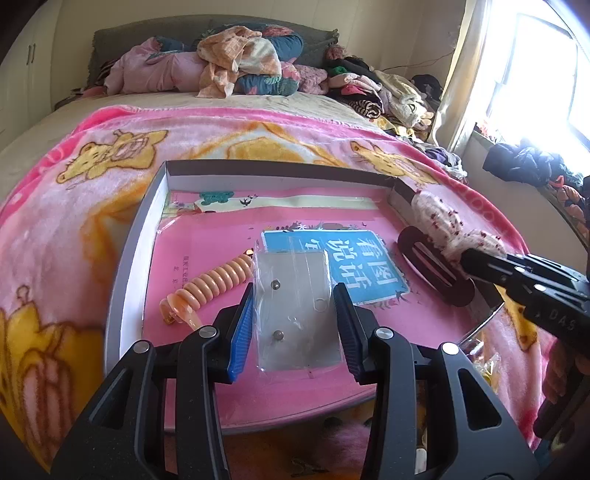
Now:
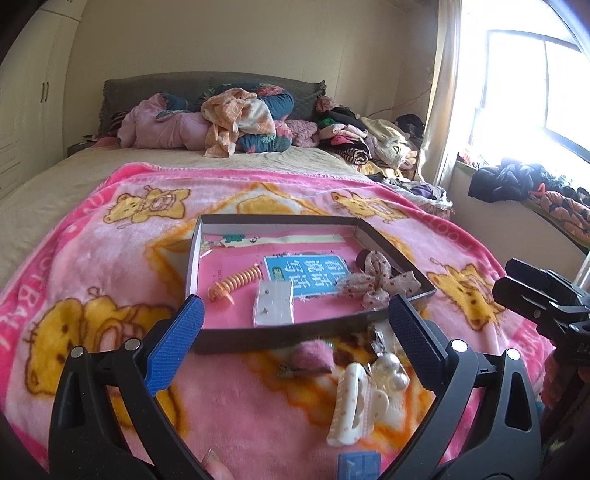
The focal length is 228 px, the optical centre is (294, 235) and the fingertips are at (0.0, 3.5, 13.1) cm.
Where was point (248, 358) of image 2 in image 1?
[234, 445]
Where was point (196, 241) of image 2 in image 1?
[153, 201]
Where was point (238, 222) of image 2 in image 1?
[224, 173]
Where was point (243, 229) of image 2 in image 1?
[232, 184]
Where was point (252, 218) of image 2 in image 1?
[246, 166]
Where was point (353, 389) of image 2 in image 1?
out of view
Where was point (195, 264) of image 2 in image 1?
[146, 245]
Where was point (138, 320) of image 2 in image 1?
[63, 353]
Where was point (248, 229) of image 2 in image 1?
[239, 183]
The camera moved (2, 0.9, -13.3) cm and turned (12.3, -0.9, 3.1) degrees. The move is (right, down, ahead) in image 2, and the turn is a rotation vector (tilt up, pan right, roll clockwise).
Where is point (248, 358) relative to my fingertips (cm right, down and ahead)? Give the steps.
Match in image 1: (234, 445)
Lens distortion: too large to triangulate
Estimated depth ≈ 18.7 cm
Right of the camera ≈ -4.3 cm
Down from the camera ≈ 11.5 cm
From the fingertips = (right, down, depth) - fingertips = (-4.3, 11.5, 18.7) - (0.0, 3.5, 13.1) = (-4.3, 8.0, 5.6) cm
Would the fingertips close on that exact spot? no
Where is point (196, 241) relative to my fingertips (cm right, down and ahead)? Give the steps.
Match in image 1: (153, 201)
Lens distortion: too large to triangulate
Estimated depth ≈ 29.5 cm
Right of the camera ≈ -13.6 cm
Down from the camera ≈ 0.9 cm
From the fingertips = (right, down, depth) - fingertips = (-13.6, 0.9, 29.5) - (0.0, 3.5, 13.1) = (-13.6, -2.6, 16.4) cm
Would the fingertips close on that exact spot? no
